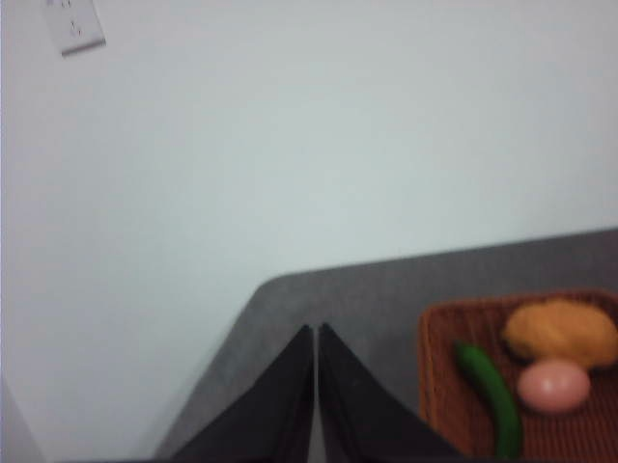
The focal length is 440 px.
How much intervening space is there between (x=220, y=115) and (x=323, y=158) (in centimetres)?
18.7

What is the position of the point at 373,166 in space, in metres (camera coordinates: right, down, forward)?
(0.095, -0.110, 0.733)

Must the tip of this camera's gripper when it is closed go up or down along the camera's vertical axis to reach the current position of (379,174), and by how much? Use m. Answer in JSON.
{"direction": "up", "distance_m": 0.127}

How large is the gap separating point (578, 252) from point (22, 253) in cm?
98.0

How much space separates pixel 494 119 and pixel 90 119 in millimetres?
671

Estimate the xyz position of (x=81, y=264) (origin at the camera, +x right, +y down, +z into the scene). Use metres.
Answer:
(-0.451, 0.063, 0.848)

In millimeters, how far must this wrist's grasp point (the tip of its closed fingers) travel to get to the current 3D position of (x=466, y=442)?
295

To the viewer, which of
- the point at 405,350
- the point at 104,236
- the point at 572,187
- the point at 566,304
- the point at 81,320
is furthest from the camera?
the point at 81,320

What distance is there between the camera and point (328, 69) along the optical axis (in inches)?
27.32

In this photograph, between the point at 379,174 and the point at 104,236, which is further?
the point at 104,236

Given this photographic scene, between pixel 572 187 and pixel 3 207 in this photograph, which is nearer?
pixel 572 187

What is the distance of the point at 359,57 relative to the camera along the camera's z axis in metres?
0.683

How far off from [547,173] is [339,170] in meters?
0.332

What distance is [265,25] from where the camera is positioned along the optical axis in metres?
0.684

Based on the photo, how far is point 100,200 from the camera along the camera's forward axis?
2.635 ft

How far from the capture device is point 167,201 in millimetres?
792

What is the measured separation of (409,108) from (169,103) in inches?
15.64

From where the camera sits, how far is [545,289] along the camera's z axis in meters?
0.580

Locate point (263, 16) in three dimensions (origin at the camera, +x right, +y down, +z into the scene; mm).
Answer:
(-82, -333, 680)

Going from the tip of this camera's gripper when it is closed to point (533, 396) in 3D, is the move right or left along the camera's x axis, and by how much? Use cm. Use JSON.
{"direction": "right", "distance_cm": 17.7}

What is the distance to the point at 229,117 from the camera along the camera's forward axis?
2.410 feet

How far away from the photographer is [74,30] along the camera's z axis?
714 millimetres

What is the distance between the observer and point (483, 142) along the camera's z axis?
0.700m

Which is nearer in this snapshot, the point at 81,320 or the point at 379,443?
the point at 379,443

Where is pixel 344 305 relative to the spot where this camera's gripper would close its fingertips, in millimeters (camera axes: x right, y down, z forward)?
(41, 82, 542)

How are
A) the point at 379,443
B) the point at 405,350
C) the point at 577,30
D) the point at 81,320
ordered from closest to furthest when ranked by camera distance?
1. the point at 379,443
2. the point at 405,350
3. the point at 577,30
4. the point at 81,320

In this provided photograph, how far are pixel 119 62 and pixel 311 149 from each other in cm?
34.6
